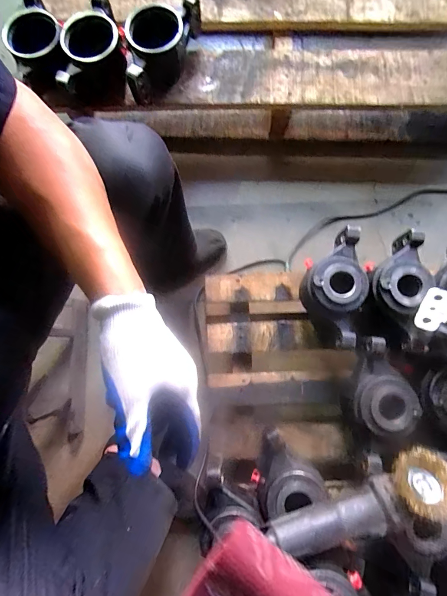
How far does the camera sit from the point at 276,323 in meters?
0.701

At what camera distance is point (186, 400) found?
0.971 ft

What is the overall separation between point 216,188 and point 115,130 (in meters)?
0.540

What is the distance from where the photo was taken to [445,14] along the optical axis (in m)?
0.828

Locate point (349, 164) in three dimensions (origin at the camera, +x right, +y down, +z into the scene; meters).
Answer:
(0.322, -0.342, 0.870)

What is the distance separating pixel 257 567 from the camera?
0.232m

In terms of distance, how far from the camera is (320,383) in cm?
65.8

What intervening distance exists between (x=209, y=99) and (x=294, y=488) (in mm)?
801

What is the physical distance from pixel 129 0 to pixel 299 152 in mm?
529

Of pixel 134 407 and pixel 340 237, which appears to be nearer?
pixel 134 407

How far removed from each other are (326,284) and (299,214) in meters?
0.300

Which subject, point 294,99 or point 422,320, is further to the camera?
point 294,99

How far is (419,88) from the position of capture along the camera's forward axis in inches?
30.53

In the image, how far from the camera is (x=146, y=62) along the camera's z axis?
0.674m

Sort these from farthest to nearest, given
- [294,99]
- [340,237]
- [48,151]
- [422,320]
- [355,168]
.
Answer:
[355,168] > [294,99] > [340,237] > [422,320] > [48,151]

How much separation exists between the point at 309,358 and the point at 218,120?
62.8 cm

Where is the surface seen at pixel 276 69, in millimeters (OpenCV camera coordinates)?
(118, -511, 760)

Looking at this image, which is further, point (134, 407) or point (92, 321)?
point (92, 321)

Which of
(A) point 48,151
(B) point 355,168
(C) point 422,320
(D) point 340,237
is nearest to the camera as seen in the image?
(A) point 48,151

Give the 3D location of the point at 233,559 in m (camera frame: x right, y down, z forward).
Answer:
(0.007, 0.185, 0.240)

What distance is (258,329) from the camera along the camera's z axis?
2.241ft

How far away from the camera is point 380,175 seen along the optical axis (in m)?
0.868

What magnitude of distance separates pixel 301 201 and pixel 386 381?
0.483 m
